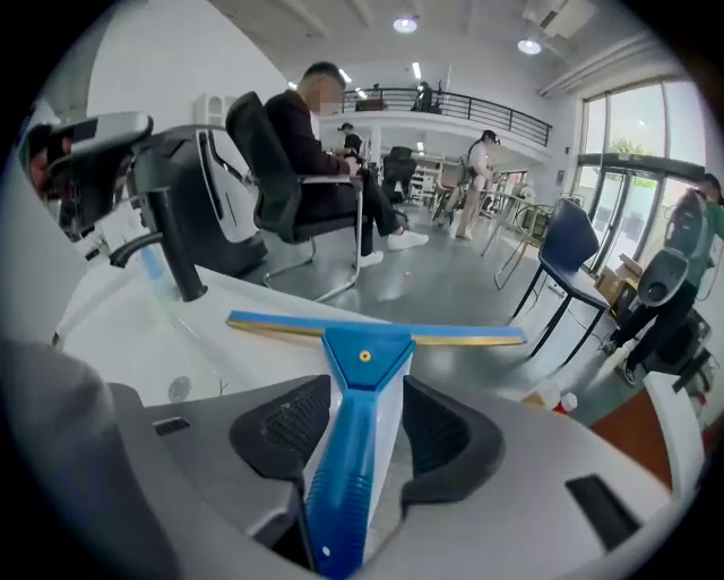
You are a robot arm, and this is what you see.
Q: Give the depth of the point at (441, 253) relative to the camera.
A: around 182.8 cm
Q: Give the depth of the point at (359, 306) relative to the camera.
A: around 104.6 cm
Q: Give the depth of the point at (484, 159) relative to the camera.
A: around 161.6 cm
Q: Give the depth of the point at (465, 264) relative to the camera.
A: around 163.7 cm
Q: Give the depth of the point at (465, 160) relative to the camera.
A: around 179.7 cm
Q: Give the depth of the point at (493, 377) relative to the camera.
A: around 67.8 cm
